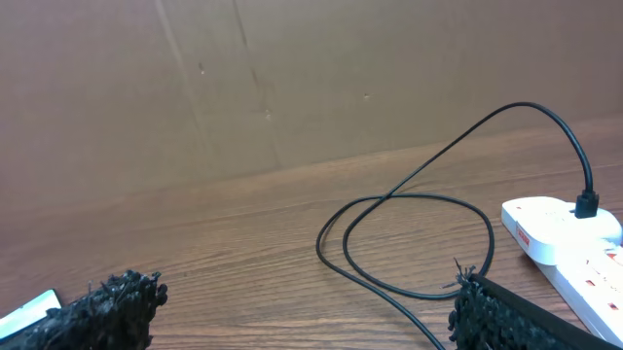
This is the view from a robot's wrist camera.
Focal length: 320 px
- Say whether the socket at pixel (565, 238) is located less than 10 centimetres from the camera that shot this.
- no
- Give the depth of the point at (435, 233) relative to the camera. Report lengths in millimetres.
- around 375 millimetres
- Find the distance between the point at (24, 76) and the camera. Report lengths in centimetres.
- around 64.6 centimetres
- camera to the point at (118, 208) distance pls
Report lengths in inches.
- around 26.9 inches
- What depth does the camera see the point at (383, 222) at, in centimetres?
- around 41.9 centimetres
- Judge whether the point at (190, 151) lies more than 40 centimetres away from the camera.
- yes
